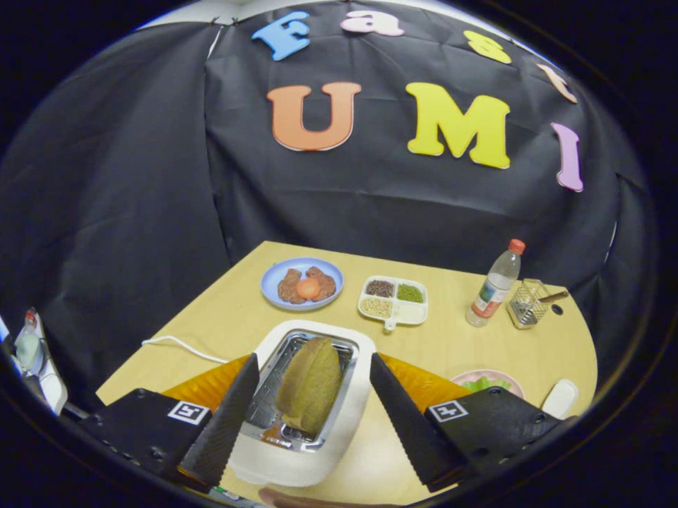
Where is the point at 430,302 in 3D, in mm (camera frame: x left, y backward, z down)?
(-226, -516, 134)

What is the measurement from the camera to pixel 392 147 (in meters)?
0.62

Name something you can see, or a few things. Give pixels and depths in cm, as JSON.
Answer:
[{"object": "leafy greens", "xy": [484, 384], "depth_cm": 25.8}, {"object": "wooden table", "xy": [470, 346], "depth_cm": 37.7}, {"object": "white toaster", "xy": [350, 367], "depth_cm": 18.8}]

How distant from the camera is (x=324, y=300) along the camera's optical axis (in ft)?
1.54

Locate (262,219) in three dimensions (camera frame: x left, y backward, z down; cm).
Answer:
(28.1, -80.1, -15.0)

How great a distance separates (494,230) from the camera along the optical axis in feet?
2.20

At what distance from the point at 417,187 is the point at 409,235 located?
0.19 m

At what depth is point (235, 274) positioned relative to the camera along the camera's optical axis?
0.60m

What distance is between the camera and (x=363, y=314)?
476 millimetres

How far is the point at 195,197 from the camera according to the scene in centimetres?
66.8

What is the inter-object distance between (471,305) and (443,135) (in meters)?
0.58

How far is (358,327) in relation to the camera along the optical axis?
1.437ft

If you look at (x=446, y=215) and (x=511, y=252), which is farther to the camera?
(x=446, y=215)

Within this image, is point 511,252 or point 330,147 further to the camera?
point 330,147

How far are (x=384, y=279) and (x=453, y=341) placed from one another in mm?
253

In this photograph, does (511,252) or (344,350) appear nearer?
(344,350)

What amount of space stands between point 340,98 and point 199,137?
0.51 metres

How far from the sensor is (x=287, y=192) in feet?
2.42
